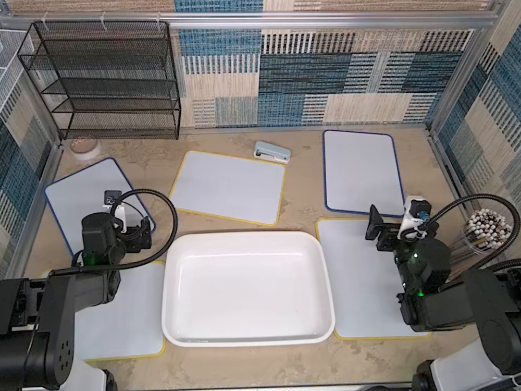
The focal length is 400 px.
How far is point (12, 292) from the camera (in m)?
0.490
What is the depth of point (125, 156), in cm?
117.6
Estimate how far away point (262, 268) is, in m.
0.933
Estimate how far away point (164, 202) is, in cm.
79.7
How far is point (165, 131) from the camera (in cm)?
107.8
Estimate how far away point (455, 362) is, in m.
0.608
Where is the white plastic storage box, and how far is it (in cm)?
(250, 289), 89.9 cm
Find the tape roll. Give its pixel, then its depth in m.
(82, 145), 1.199 m
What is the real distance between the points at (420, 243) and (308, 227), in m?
0.331
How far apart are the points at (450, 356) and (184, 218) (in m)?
0.650
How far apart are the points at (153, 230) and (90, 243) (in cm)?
29.0
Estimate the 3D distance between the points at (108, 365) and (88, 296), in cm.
28.7
